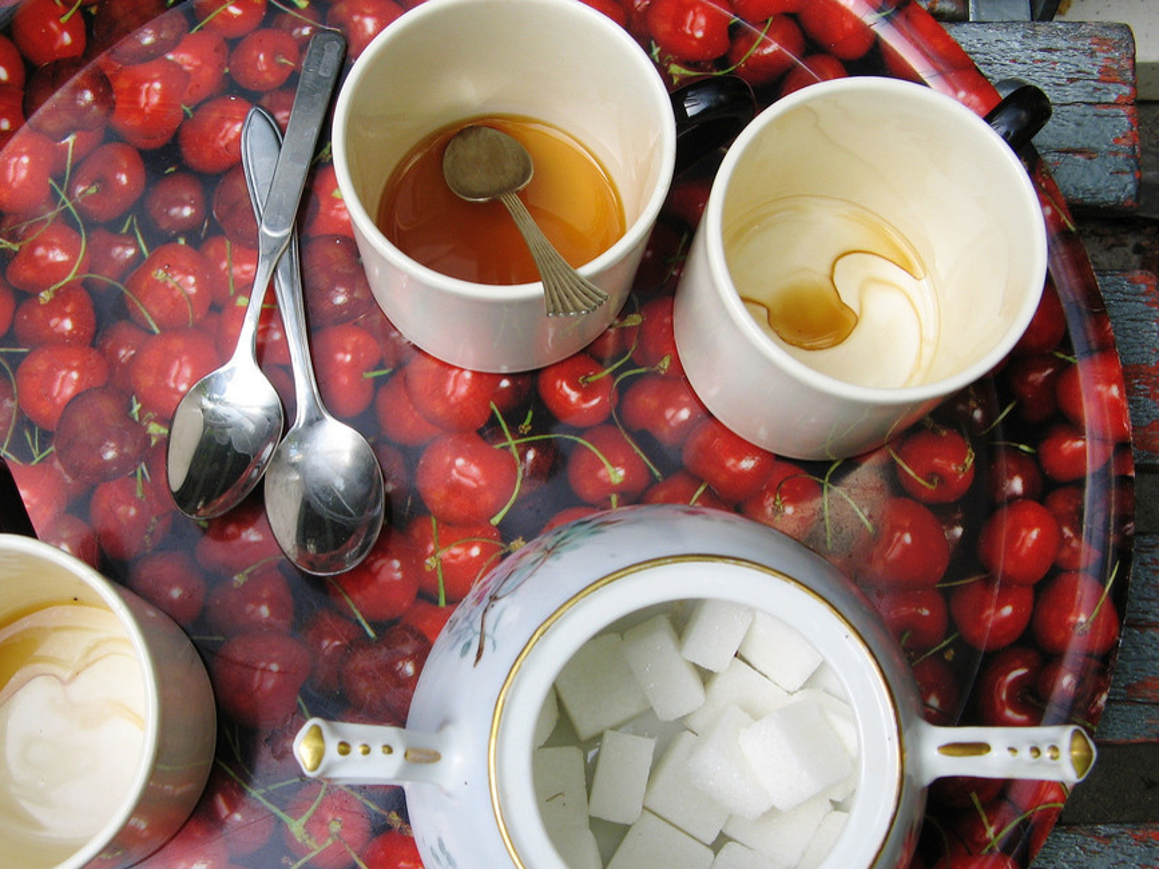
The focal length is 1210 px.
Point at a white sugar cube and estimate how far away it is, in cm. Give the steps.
Location: (794, 753)
Edges: (739, 737), (853, 772)
Span in the image = sqrt((853 - 739)^2 + (772 - 737)^2) = 119 px
Real span ≈ 2.6 cm
Distance from the camera = focal length * real span / span in the image = 1210 * 2.6 / 119 = 26.4 cm
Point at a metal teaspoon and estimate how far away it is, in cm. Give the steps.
Location: (239, 387)
Edges: (202, 514), (329, 34)
Span in the image = sqrt((329 - 202)^2 + (514 - 34)^2) = 497 px
Real span ≈ 13.4 cm
Distance from the camera = focal length * real span / span in the image = 1210 * 13.4 / 497 = 32.6 cm
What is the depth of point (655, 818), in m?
0.274
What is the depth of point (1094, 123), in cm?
38.3
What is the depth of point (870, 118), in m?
0.302
